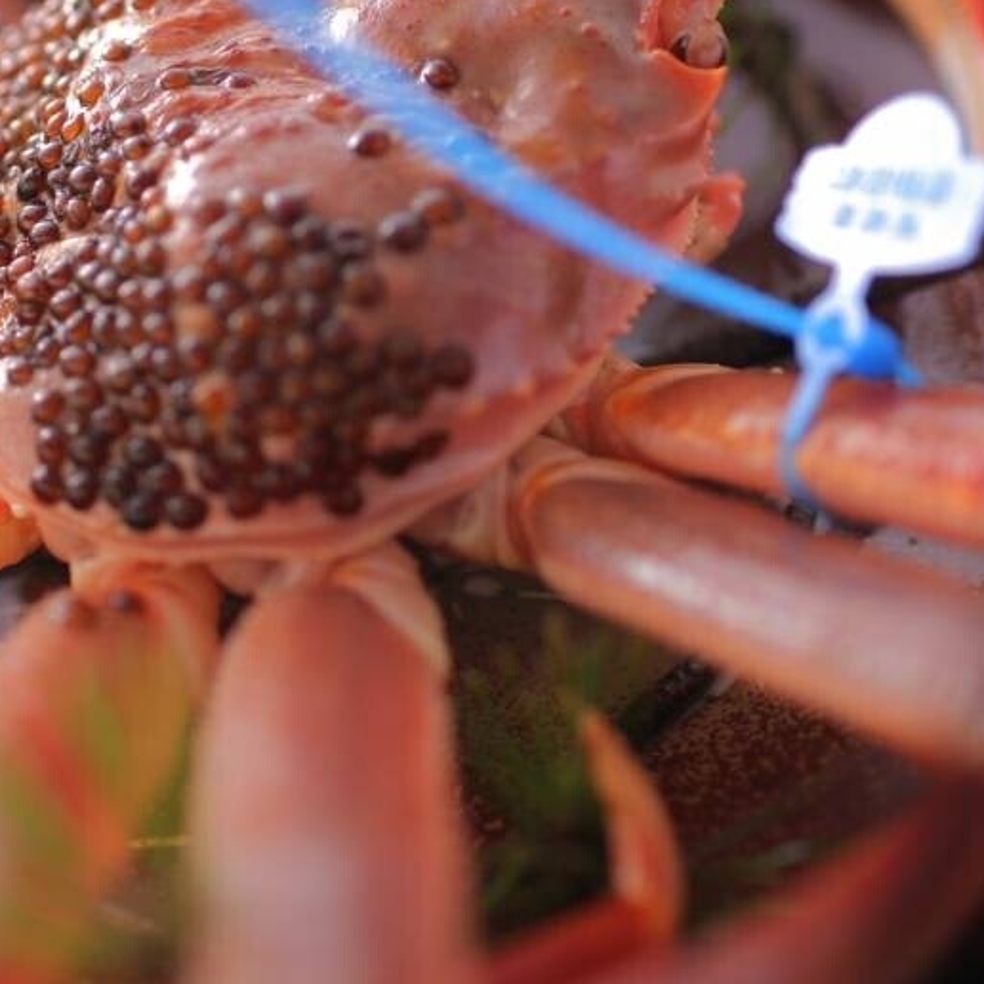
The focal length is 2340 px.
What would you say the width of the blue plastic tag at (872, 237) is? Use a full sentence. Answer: The real-world width of the blue plastic tag at (872, 237) is close to 1.0 in.
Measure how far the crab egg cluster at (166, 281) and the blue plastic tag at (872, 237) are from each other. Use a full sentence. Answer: Taking depth into account, the crab egg cluster at (166, 281) and the blue plastic tag at (872, 237) are 3.9 in apart.
